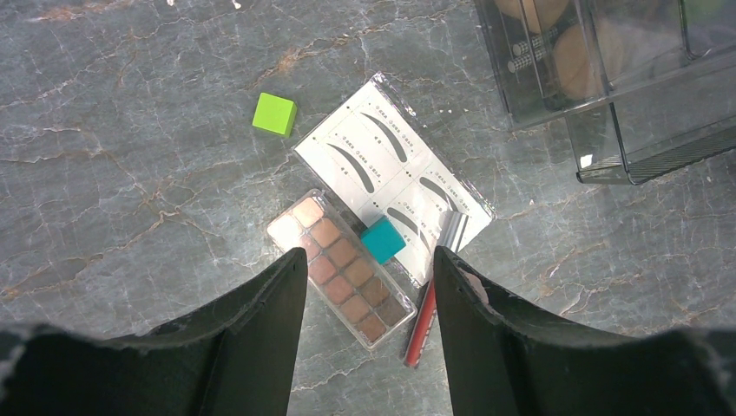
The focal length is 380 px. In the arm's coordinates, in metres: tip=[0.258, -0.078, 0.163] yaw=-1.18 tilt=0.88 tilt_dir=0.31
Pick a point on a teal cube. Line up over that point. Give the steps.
Teal cube: at (382, 238)
Spot straight below the gripper: (354, 231)
Offset right in the image ≈ 0.020 m
Offset up in the image ≈ -0.005 m
Image right, in the arm's axes = (cos(yaw), sin(yaw)) = (cos(-1.18), sin(-1.18)) = (0.381, -0.925)
Image up, in the arm's axes = (-sin(yaw), cos(yaw)) = (0.925, 0.381)
Move = offset right · image right + offset up · image up = 0.020 · (0.381, -0.925) + (-0.005) · (0.925, 0.381) = (0.003, -0.020) m
Target = tip + move = (0.258, -0.078) + (0.003, -0.020) = (0.261, -0.098) m
Length of the move = √(0.003² + (-0.020)²) = 0.02022 m
Lined up already (within 0.02 m)? 0.02022 ≥ 0.02, so no
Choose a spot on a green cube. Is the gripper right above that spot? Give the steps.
Green cube: at (274, 116)
Spot straight below the gripper: (354, 231)
Offset right in the image ≈ -0.057 m
Offset up in the image ≈ 0.085 m
Image right, in the arm's axes = (cos(yaw), sin(yaw)) = (cos(-1.18), sin(-1.18)) = (0.381, -0.925)
Image up, in the arm's axes = (-sin(yaw), cos(yaw)) = (0.925, 0.381)
Move = offset right · image right + offset up · image up = -0.057 · (0.381, -0.925) + 0.085 · (0.925, 0.381) = (0.057, 0.085) m
Target = tip + move = (0.258, -0.078) + (0.057, 0.085) = (0.315, 0.007) m
Length of the move = √(0.057² + 0.085²) = 0.102 m
Lined up (within 0.02 m)? 0.102 ≥ 0.02, so no
